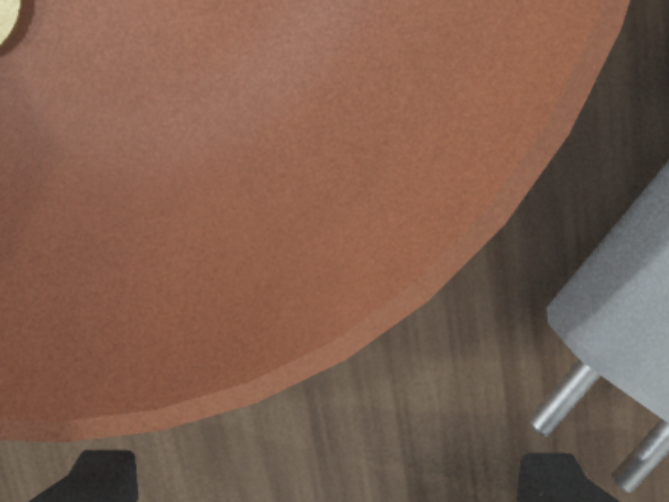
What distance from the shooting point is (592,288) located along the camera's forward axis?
0.370ft

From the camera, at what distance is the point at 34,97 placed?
0.113 meters

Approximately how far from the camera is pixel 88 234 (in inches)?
4.33

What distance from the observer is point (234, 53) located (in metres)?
0.111

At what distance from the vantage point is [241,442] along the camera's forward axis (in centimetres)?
13.3

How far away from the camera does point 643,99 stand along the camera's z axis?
0.117 meters

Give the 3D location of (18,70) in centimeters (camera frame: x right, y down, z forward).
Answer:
(-5.0, -2.9, 11.2)

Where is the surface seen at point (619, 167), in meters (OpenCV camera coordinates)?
(0.049, -0.014, 0.120)

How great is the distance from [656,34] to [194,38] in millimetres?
75

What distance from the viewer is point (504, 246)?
123 mm

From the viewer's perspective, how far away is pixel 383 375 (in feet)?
0.425

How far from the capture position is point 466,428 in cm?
13.2

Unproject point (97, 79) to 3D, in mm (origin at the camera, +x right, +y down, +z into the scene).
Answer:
(-38, -28, 112)
